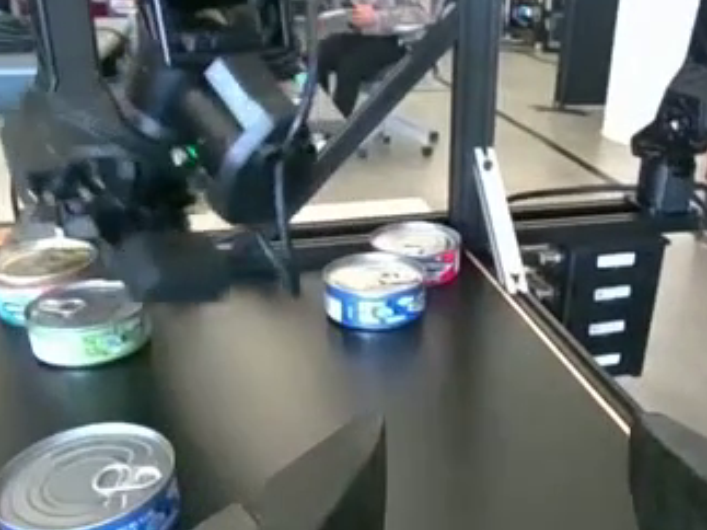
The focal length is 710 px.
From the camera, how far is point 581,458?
41.7 centimetres

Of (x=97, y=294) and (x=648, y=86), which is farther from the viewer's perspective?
(x=648, y=86)

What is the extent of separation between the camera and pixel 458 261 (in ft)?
2.217

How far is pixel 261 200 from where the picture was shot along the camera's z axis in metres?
0.393

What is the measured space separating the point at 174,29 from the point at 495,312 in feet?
1.154

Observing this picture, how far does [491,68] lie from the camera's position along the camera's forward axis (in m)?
0.687

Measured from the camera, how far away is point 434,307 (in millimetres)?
620

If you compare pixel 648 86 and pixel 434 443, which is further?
pixel 648 86

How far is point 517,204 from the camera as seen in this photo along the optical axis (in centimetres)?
82.2

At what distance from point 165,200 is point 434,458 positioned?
22.8 cm

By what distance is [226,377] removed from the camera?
525 mm

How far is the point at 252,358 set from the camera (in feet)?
1.807

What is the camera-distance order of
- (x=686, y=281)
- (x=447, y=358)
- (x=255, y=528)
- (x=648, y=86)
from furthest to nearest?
1. (x=648, y=86)
2. (x=686, y=281)
3. (x=447, y=358)
4. (x=255, y=528)

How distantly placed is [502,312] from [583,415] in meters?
0.160

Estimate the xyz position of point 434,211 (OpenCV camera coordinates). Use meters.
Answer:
(0.091, -0.058, 0.784)

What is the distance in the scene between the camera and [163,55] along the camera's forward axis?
37.9 cm

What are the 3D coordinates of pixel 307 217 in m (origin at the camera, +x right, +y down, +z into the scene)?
(-0.047, -0.050, 0.790)

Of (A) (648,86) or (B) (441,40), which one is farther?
(A) (648,86)

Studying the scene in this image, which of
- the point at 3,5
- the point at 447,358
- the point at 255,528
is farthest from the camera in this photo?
the point at 3,5

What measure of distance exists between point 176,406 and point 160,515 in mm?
134

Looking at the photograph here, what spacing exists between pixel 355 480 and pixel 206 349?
19.61 inches

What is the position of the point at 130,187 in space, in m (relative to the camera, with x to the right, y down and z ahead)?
(-0.130, -0.045, 0.443)

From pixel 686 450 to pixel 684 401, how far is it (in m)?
2.117
